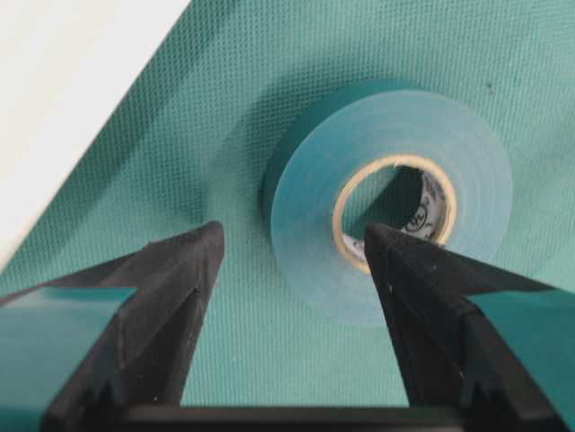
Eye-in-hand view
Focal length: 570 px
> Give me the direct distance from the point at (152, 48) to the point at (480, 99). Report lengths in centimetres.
11 cm
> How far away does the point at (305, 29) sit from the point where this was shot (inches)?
6 in
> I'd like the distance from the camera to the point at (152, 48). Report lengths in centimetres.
11 cm
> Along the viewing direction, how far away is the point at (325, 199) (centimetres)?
16 cm
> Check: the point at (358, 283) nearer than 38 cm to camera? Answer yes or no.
Yes
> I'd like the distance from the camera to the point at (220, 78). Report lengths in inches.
6 in
